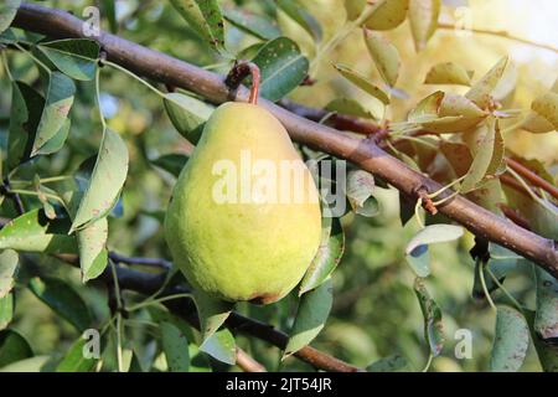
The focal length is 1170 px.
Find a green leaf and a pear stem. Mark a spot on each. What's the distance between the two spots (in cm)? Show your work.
Green leaf: at (103, 180), depth ≈ 54.4 cm
Pear stem: at (242, 75), depth ≈ 57.6 cm
Offset across the image ≈ 8.2 cm
Depth offset = 57.6 - 54.4 = 3.2 cm
Straight-line distance = sqrt(offset across the image^2 + depth offset^2) = sqrt(8.2^2 + 3.2^2) = 8.8 cm
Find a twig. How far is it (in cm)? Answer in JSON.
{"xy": [190, 314], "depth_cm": 67.5}
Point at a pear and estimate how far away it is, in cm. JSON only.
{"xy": [244, 210], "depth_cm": 51.0}
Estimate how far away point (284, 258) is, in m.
0.516
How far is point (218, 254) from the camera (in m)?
0.510
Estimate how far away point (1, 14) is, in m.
0.570
